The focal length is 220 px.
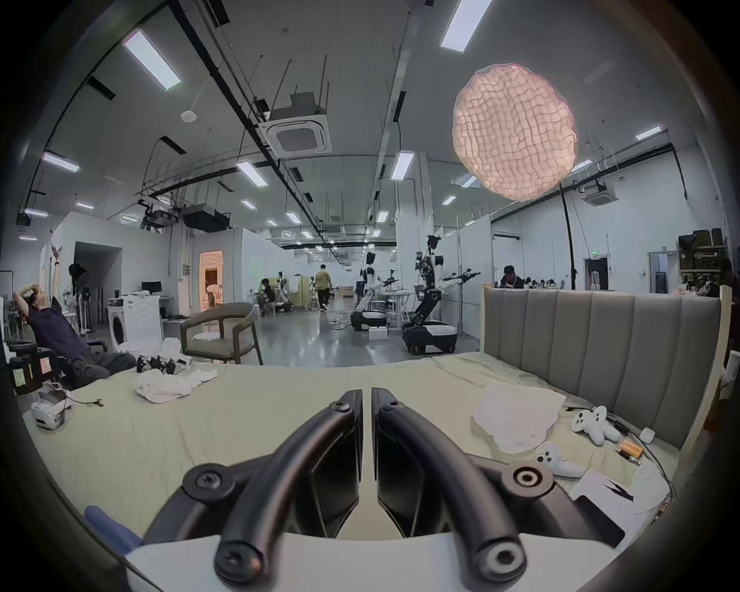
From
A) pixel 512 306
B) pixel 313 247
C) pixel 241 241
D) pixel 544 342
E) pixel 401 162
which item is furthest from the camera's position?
pixel 313 247

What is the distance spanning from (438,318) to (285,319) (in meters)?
4.167

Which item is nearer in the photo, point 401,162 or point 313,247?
point 401,162

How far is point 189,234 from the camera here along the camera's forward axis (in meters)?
5.900

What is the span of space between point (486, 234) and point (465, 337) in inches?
64.51

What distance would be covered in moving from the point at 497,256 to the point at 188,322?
32.253 feet

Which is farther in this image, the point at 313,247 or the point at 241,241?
the point at 313,247

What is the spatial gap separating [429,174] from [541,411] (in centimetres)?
754.6

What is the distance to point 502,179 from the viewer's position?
1056 mm

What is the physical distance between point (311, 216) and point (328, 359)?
259.07 inches

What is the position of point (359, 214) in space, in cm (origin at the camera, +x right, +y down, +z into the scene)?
(-43.9, -319.6, 810.3)

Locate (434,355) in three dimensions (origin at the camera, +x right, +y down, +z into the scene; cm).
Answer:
(80.4, 73.9, 260.3)

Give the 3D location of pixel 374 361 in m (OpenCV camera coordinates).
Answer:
(0.053, 0.769, 2.525)

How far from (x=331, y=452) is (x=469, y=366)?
101.7 centimetres

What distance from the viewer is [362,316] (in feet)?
13.698

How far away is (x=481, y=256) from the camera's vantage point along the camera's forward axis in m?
2.744

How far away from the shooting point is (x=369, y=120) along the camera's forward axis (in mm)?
4308

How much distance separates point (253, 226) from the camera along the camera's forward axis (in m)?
7.361

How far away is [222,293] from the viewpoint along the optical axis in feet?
20.691

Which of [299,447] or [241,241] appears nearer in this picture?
[299,447]

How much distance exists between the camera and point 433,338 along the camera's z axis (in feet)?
8.423

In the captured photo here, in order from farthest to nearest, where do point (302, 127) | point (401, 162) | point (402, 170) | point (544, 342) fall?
point (402, 170) → point (401, 162) → point (302, 127) → point (544, 342)

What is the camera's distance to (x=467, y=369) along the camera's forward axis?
2.878 feet
